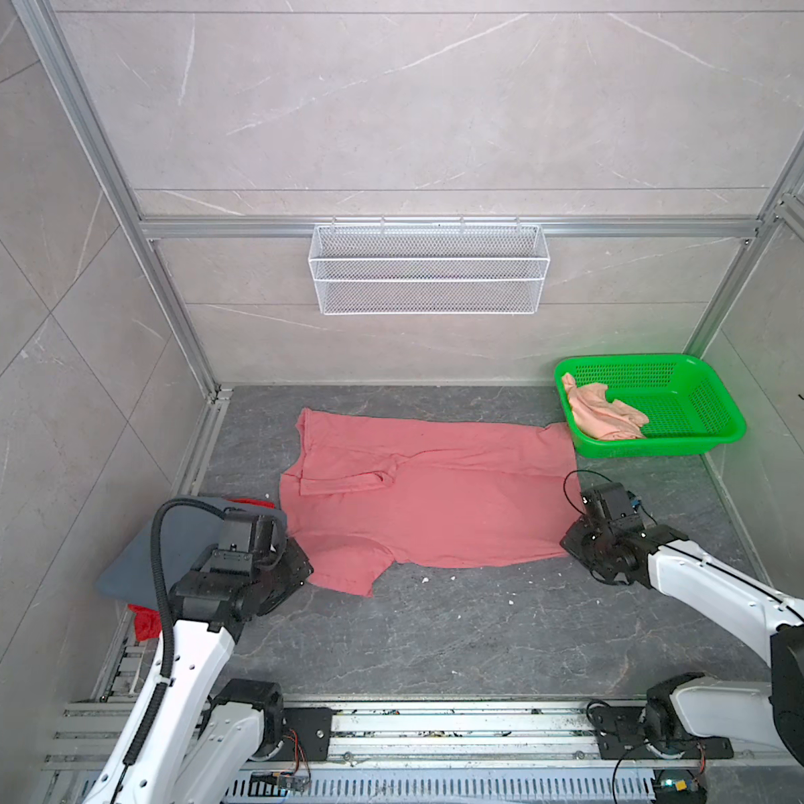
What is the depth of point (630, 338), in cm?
116.5
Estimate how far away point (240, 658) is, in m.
0.826
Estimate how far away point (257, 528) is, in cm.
60.8
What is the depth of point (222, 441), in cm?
112.8
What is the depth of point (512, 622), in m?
0.864
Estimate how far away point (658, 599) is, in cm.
88.4
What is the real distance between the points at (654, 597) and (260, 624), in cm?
71.0
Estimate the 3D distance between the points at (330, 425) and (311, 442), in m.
0.066
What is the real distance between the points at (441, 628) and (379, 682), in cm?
13.4
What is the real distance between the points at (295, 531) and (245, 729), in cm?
39.3
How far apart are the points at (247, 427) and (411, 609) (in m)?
0.581
